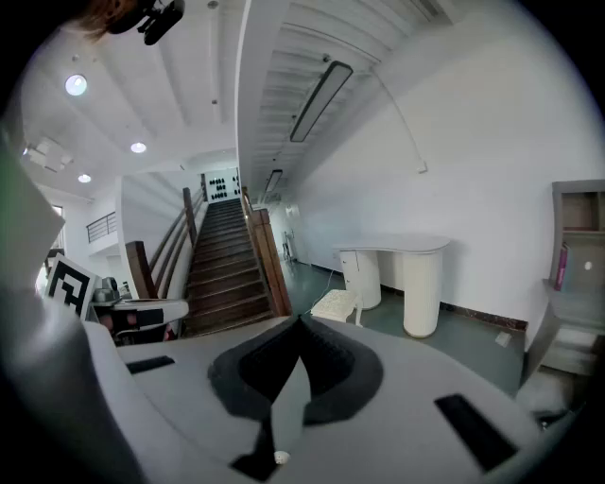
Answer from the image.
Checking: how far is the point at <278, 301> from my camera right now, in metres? The camera is separated from the point at <278, 301> by 1.384 m.
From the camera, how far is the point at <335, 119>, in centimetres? The estimated depth of the point at <335, 119> from the camera is 165.0 cm.
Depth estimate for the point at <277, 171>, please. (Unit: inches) The point at <277, 171> lies at roughly 102.3 in from the camera.
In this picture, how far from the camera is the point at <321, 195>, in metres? The point at <321, 195> is at a depth of 2.511 m.
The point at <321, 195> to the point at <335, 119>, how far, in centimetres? Between the point at <321, 195> and the point at <335, 119>, the distance is 125.7 cm.
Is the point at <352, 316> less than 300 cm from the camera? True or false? True
